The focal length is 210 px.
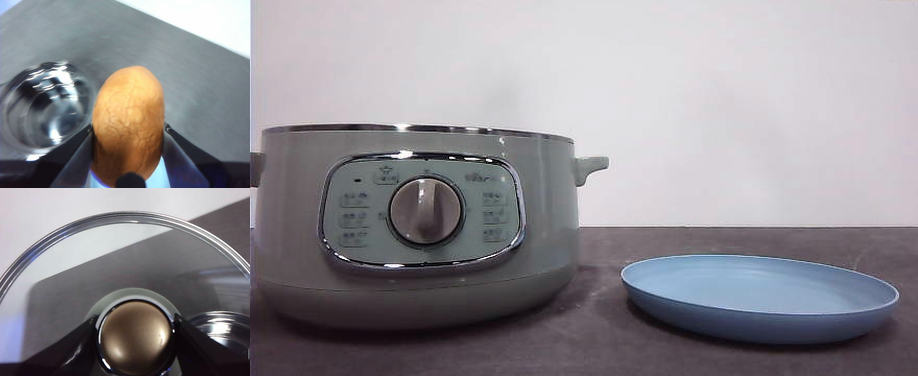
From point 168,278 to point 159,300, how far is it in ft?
1.616

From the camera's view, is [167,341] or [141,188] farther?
[141,188]

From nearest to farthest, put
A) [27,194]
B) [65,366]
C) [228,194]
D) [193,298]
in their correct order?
[65,366]
[193,298]
[27,194]
[228,194]

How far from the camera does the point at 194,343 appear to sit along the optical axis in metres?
0.093

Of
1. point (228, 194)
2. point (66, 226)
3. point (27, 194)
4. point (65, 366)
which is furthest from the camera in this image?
point (228, 194)

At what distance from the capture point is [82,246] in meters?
0.678

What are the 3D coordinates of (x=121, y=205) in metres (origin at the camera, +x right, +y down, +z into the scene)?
(-0.009, -0.230, 0.640)

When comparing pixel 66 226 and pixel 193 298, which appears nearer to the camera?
pixel 66 226

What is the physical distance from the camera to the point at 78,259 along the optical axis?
27.54 inches

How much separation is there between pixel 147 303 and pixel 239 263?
0.340 ft

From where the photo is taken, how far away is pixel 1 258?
0.665m

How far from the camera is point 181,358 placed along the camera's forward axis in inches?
4.34

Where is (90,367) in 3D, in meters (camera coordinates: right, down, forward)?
(-0.018, 0.044, 0.114)

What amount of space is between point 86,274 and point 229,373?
650mm

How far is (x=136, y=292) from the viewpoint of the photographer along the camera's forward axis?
12.2 cm

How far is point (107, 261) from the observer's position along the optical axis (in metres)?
0.685

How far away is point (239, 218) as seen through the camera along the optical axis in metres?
0.686

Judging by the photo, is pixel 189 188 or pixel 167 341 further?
pixel 189 188

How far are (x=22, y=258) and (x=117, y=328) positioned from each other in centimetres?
10.4

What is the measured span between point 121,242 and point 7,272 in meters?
0.522

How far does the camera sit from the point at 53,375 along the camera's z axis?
2.98 inches

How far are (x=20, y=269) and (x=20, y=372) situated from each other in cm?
12.8

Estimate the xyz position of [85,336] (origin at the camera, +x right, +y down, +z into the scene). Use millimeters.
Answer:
(-19, 26, 104)
